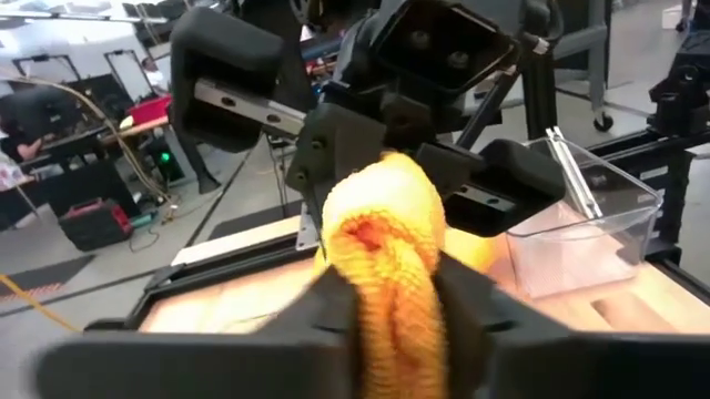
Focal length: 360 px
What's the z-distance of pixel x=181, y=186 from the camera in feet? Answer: ~14.5 ft
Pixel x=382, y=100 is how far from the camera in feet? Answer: ~0.5 ft
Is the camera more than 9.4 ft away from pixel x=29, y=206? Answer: yep
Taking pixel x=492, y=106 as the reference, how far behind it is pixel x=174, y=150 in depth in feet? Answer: ~12.4 ft
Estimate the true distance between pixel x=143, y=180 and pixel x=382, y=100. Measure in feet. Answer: ~14.6 ft
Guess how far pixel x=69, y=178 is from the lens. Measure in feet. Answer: ~11.4 ft
